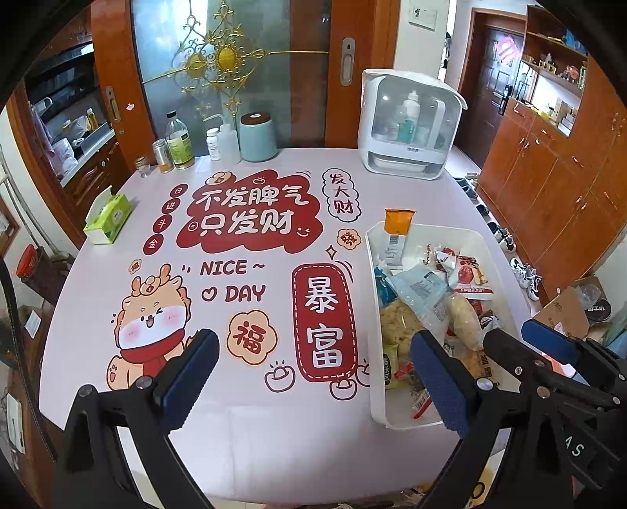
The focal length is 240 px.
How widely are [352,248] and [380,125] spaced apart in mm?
339

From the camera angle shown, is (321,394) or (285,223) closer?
(321,394)

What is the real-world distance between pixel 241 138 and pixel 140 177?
1.341ft

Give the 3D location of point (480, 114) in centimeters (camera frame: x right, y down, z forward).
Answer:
(205.6, -184.0, 196.3)

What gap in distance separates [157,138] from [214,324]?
0.719m

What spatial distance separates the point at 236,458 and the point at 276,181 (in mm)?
602

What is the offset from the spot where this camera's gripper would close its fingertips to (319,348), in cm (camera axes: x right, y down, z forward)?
(1.1, 9.0, 21.8)

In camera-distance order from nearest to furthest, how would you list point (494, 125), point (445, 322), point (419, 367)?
point (419, 367), point (445, 322), point (494, 125)

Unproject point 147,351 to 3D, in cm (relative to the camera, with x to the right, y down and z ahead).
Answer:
(-28.0, 14.6, 32.4)

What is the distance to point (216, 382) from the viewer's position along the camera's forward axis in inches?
12.11

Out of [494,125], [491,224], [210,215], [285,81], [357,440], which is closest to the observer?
[357,440]

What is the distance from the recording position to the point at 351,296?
401 millimetres

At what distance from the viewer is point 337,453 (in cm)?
25.2

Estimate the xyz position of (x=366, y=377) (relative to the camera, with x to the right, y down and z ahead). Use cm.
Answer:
(8.0, 16.4, 32.0)

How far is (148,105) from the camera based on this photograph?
1.733ft

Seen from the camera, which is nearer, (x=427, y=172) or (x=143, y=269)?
(x=143, y=269)

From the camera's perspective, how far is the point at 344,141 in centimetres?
72.5

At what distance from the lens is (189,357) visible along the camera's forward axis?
0.085 m

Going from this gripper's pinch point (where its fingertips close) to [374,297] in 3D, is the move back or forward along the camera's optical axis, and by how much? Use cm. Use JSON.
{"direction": "forward", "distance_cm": 17.8}

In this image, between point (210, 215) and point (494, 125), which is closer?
point (210, 215)

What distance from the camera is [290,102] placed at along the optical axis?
639mm

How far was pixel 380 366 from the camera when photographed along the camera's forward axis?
253mm

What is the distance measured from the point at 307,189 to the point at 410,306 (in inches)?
15.37

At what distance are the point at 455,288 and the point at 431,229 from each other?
11.7 cm

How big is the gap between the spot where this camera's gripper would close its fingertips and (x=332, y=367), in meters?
0.232

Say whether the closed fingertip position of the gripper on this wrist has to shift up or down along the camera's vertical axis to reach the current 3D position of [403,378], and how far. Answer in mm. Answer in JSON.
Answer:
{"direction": "down", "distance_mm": 116}

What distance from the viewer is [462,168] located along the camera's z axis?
2.154m
